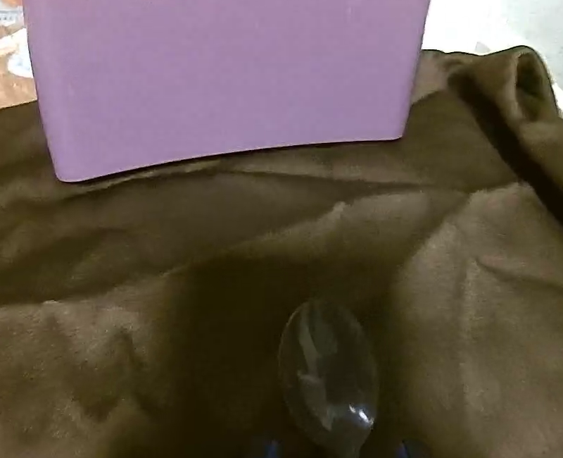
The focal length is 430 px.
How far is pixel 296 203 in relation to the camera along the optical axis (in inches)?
7.35

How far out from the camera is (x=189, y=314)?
0.15m

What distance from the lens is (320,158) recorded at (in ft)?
0.69

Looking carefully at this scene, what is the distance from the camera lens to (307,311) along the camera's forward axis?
144mm

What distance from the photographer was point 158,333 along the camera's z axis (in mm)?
141

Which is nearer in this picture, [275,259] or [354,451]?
[354,451]

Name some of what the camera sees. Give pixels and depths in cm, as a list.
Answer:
- spoon (329, 370): 12.8 cm

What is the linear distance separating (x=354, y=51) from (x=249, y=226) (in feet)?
0.31

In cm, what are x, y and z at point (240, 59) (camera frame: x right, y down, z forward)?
(-1.9, -7.4, 17.7)

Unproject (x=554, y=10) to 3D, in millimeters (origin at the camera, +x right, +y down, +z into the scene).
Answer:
(176, -167, 230)

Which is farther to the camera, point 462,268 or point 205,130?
point 205,130

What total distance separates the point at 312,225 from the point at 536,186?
0.13m

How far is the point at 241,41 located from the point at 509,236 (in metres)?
0.15

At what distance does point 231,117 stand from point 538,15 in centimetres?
23.3

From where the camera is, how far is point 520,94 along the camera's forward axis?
219 mm

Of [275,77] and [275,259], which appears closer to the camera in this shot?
[275,259]

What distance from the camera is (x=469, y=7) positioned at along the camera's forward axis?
289mm

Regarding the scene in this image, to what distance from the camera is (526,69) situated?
0.22 meters
